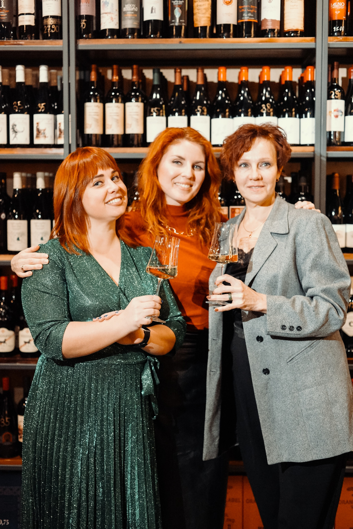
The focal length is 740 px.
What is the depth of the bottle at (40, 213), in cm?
274.5
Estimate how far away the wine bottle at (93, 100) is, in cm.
270.9
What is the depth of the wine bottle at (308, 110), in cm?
268.6
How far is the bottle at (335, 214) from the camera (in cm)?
275.2
